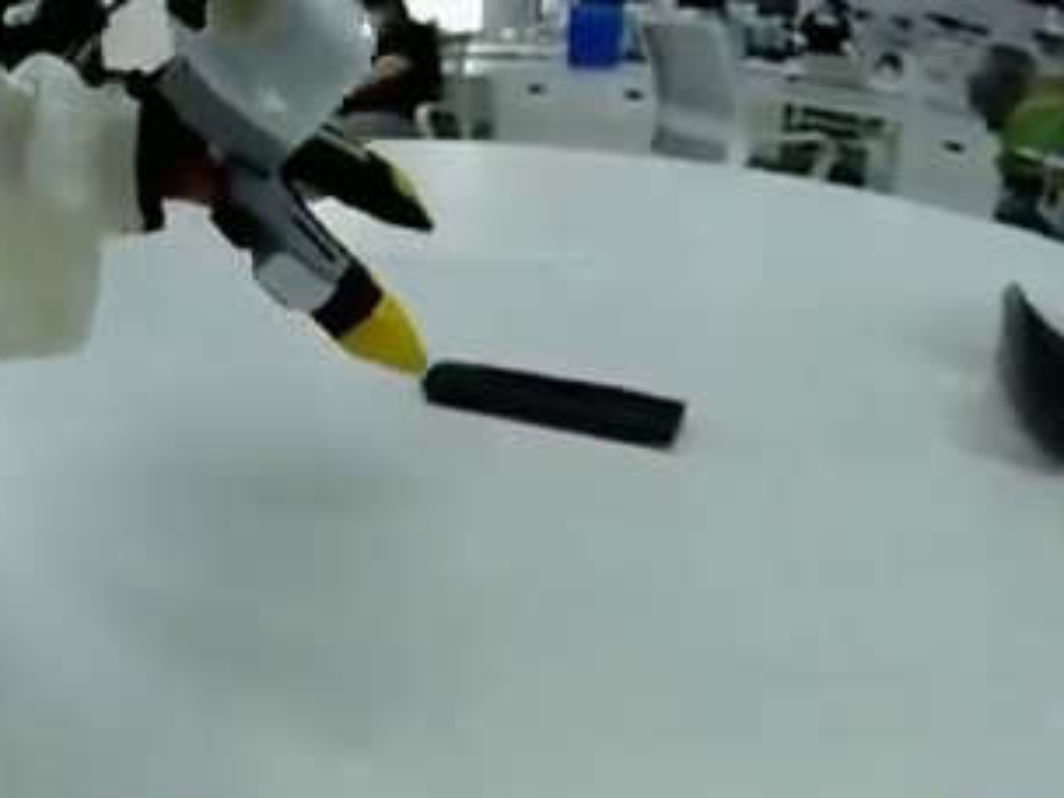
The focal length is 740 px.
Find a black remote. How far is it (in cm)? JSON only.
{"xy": [547, 404], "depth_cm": 41.3}
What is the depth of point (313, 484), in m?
0.368
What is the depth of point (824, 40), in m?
3.837
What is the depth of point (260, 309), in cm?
56.3
